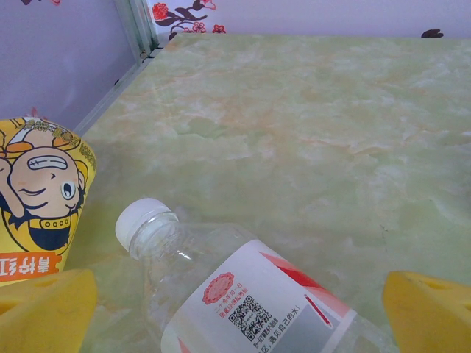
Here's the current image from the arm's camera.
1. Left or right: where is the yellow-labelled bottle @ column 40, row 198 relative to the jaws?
left
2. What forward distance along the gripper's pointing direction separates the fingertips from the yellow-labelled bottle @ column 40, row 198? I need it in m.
0.053
